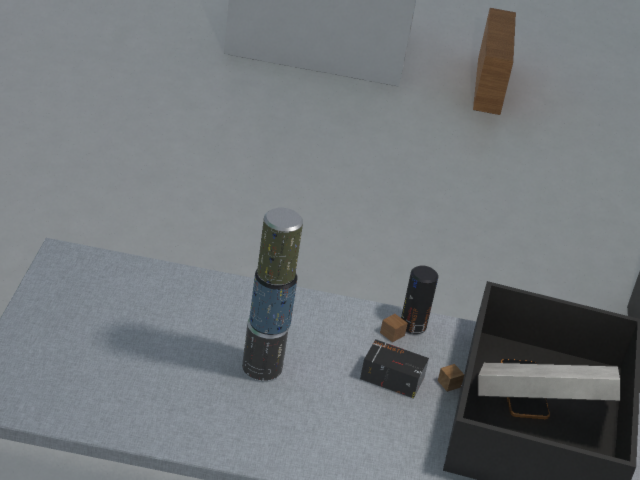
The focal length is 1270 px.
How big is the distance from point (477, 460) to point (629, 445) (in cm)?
25.4

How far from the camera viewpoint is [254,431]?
2182mm

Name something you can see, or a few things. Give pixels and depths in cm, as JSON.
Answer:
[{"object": "box", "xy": [549, 381], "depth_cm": 220.4}]

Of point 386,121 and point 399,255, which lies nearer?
point 399,255

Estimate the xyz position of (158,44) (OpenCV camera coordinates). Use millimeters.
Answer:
(-644, -780, 5048)

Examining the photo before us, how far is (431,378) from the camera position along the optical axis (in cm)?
235.1

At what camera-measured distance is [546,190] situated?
14.905ft

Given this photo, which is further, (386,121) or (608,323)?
(386,121)

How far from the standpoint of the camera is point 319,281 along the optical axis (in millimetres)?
3947

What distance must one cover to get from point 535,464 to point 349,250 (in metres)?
2.037

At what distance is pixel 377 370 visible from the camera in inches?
90.40

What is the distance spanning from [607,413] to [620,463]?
0.903ft

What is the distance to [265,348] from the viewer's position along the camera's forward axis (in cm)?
223.6

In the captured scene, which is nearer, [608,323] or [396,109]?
[608,323]

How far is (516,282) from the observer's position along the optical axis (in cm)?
407.4

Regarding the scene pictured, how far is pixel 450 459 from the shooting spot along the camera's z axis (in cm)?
214.6

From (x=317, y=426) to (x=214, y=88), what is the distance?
2794mm

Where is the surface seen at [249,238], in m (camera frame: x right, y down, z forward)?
(-0.227, -0.005, 4.081)
